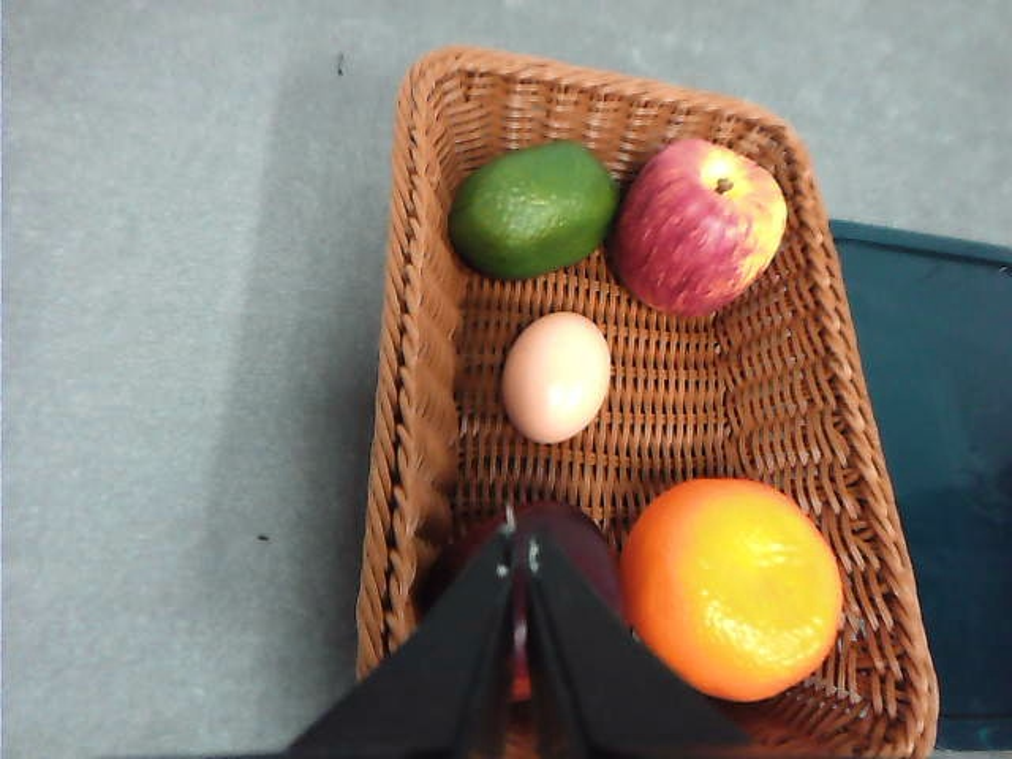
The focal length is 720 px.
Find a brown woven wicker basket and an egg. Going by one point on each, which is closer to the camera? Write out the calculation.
Brown woven wicker basket: at (750, 391), depth ≈ 33.3 cm
Egg: at (557, 370), depth ≈ 28.6 cm
Compare the depths: 28.6 < 33.3
Closer to the camera: egg
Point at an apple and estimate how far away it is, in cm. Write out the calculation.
Location: (698, 233)
Edges: (658, 309), (736, 153)
Apparent size = √((736 − 658)² + (309 − 153)²) = 174 px
Actual size ≈ 7.6 cm
Depth = focal length × actual size ÷ apparent size = 720 × 7.6 ÷ 174 = 31.4 cm
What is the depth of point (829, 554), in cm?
25.7
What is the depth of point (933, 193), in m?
0.458
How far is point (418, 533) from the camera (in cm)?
24.5
